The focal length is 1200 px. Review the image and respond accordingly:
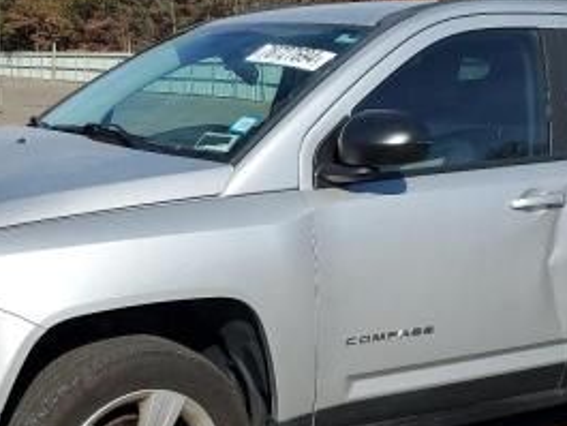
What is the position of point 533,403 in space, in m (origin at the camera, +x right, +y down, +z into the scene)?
(0.92, 0.70, 4.39)

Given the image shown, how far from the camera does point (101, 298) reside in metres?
3.27

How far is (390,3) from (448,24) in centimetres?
43

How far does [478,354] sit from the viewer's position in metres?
4.14

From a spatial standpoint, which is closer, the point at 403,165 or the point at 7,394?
the point at 7,394

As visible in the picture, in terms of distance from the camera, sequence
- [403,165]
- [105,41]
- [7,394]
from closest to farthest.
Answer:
[7,394]
[403,165]
[105,41]

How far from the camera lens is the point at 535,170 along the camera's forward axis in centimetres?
426

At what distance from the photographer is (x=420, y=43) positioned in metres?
4.09

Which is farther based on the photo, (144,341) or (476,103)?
(476,103)

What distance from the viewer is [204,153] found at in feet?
12.4

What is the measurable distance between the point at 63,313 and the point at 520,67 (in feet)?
6.68

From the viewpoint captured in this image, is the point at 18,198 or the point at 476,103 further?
the point at 476,103

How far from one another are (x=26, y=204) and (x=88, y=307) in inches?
13.2

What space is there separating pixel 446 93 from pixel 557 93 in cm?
52

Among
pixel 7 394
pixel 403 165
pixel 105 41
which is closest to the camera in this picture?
pixel 7 394

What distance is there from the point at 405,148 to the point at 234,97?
2.56 feet

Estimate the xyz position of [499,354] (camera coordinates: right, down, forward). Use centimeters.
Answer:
(76, 50, 421)

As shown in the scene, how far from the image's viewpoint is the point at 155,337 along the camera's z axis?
11.6 feet

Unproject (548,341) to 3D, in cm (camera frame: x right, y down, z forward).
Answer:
(96, 47, 434)

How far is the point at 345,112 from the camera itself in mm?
3841

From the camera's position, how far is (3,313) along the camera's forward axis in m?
3.14

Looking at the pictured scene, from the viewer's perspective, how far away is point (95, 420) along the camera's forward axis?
3.35 meters

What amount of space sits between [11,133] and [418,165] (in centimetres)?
156
